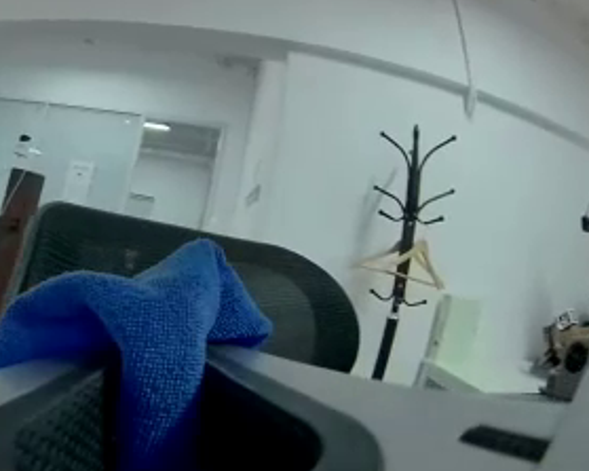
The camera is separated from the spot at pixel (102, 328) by eight centimetres.
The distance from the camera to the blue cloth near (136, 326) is eight centimetres.
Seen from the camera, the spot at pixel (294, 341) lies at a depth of thirty-one centimetres.
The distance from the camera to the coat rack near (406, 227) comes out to one hundred thirty-seven centimetres.
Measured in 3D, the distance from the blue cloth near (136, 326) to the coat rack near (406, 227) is one hundred thirty-eight centimetres.
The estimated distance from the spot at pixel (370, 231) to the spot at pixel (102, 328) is one hundred fifty-three centimetres.
